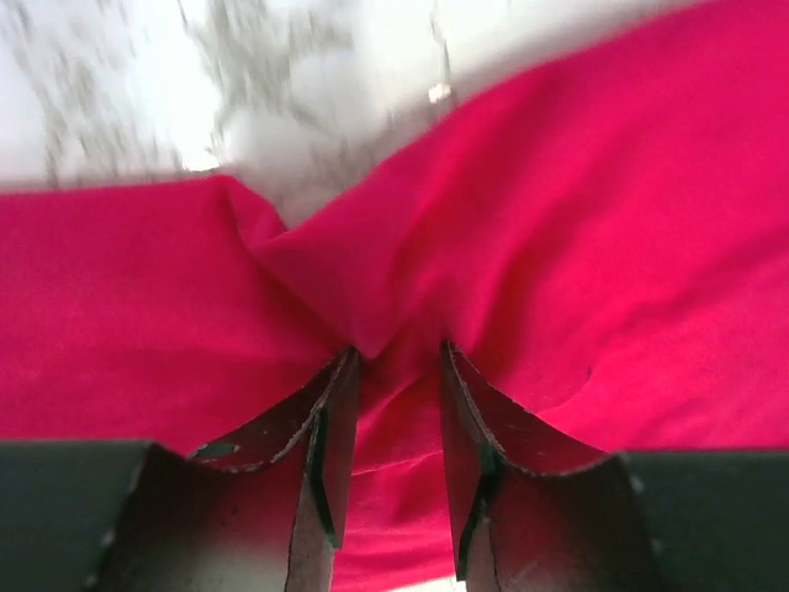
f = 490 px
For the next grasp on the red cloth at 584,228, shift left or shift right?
Right

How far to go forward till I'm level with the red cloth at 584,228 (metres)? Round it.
~0.02 metres

